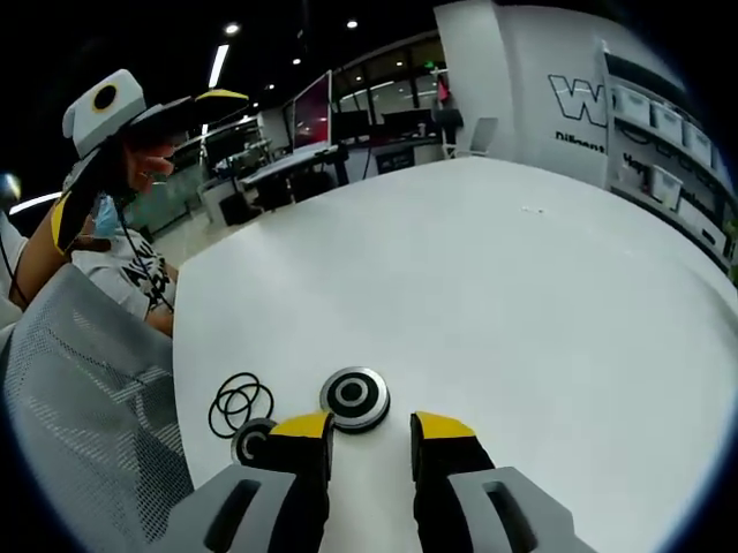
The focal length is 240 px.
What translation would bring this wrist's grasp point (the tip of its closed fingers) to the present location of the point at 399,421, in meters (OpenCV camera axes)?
(0.013, 0.016, 0.011)

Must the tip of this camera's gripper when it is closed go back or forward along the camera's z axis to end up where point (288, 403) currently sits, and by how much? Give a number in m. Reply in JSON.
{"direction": "forward", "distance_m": 0.029}

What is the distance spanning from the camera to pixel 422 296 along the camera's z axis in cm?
22.5

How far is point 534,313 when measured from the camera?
0.184 m

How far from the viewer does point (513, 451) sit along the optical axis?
4.11 inches

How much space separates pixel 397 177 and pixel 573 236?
495 mm

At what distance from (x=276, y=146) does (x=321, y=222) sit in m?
5.366

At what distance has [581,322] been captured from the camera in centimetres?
16.4

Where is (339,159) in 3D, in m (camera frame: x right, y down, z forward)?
(-0.106, -0.437, 0.699)

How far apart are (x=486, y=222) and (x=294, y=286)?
29.0cm

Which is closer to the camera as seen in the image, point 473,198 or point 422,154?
point 473,198

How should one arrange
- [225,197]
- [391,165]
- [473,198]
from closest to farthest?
[473,198], [391,165], [225,197]

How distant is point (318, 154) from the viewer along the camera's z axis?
55.5 cm

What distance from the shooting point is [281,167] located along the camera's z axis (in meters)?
0.539

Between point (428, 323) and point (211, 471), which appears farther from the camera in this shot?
point (428, 323)

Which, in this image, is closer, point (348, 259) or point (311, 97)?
point (348, 259)

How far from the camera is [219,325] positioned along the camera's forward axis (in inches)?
9.25

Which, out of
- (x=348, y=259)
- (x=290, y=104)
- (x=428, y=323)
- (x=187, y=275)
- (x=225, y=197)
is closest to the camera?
(x=428, y=323)

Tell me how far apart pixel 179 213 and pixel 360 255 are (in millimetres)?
5522

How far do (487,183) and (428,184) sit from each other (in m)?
0.157

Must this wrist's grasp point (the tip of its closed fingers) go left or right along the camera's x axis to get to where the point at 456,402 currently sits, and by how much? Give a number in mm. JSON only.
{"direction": "right", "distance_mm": 49}

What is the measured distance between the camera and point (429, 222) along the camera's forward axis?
35.4 centimetres

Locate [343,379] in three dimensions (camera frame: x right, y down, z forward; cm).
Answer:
(-1.8, 5.3, 14.6)

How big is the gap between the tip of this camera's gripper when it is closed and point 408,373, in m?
0.044

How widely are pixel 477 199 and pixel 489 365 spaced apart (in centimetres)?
38.0

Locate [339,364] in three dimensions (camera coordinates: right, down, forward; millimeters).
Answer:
(-25, 53, 178)

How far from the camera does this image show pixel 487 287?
0.221 meters
